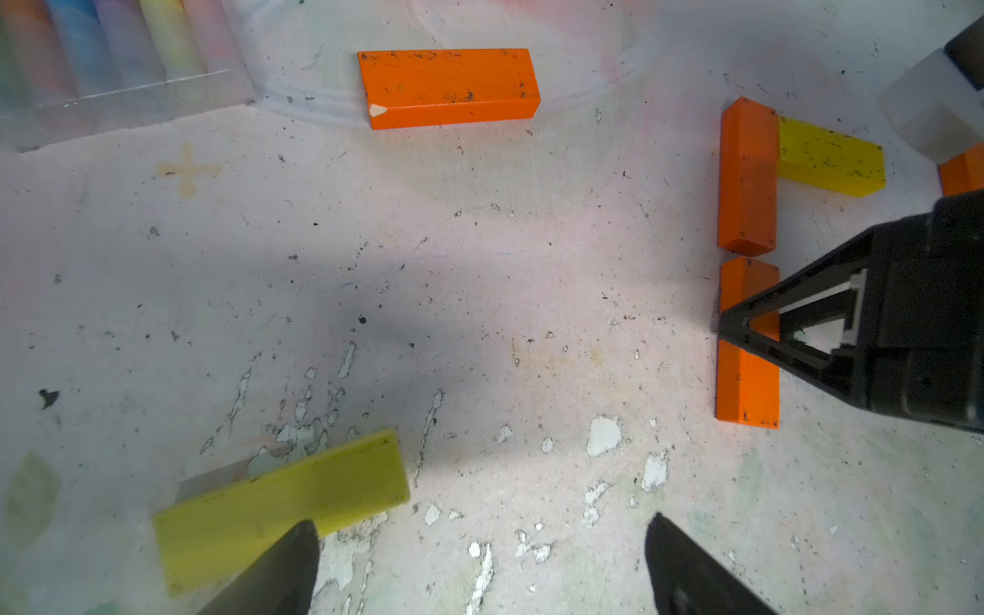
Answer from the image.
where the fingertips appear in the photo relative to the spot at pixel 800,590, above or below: Above
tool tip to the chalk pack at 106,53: 8.7 in
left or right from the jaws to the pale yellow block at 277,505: Left
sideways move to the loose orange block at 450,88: 0.6 in left
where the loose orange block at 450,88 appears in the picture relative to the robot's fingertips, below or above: Above
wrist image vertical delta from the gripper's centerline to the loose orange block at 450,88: 4.3 in up
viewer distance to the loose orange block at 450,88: 6.7 in
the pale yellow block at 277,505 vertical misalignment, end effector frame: 1.1 in down
